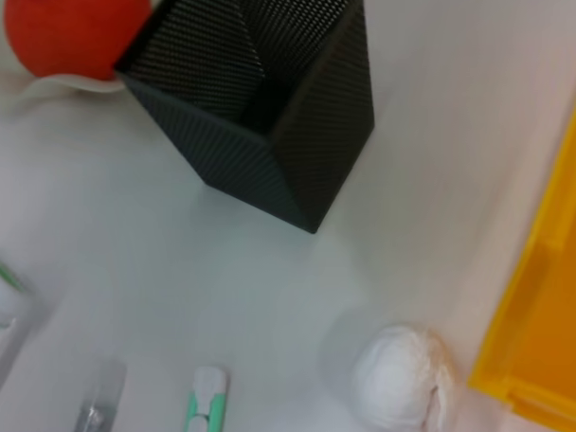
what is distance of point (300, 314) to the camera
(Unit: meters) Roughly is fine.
0.29 m
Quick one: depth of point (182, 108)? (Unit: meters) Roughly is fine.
0.22 m
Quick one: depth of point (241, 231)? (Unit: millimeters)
309 mm
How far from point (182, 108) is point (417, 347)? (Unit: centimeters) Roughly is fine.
15 cm
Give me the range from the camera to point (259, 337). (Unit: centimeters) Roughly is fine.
29 cm
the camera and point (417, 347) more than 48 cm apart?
nope
